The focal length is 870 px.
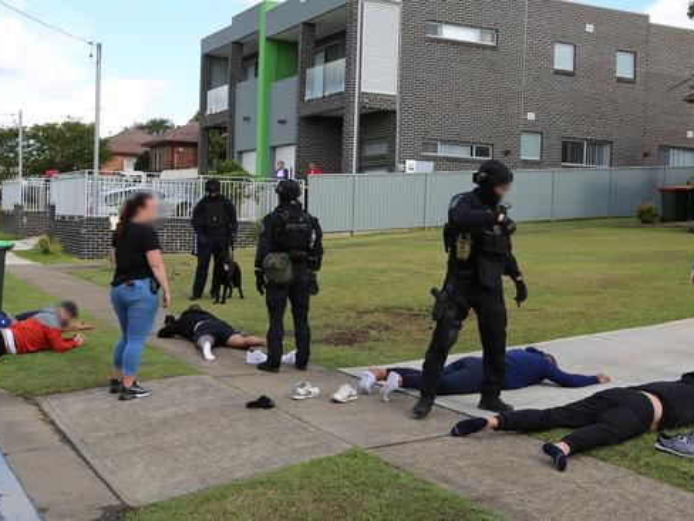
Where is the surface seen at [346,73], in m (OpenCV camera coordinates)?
(-0.02, -5.74, 26.68)

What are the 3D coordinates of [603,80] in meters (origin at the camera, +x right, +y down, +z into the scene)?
(8.94, -6.27, 30.46)

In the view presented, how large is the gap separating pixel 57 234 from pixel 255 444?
727 inches

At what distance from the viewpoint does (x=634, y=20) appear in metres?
30.9

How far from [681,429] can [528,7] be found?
25.5 meters

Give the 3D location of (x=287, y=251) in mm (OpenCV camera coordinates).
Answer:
(-513, -80, 7546)

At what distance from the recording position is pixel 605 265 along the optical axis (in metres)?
14.9

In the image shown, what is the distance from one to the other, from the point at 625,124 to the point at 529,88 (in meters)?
4.51

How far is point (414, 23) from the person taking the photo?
88.3 ft

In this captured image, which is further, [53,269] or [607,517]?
[53,269]

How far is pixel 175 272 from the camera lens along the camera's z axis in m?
16.1

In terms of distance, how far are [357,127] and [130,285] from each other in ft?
68.1

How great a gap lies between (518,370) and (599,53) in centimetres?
2600

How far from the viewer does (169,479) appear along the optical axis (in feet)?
16.5

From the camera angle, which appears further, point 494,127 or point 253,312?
point 494,127

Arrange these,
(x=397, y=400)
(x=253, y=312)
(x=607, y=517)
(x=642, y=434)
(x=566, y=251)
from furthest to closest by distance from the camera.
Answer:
(x=566, y=251)
(x=253, y=312)
(x=397, y=400)
(x=642, y=434)
(x=607, y=517)

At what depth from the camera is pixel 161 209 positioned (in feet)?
26.0

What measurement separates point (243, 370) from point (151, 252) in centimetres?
176

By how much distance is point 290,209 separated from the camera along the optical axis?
24.7 ft

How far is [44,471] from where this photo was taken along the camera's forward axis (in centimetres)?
535

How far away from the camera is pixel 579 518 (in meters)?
4.09

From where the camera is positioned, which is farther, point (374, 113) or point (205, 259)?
point (374, 113)

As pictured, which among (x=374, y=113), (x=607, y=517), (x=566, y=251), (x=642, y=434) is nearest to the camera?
(x=607, y=517)
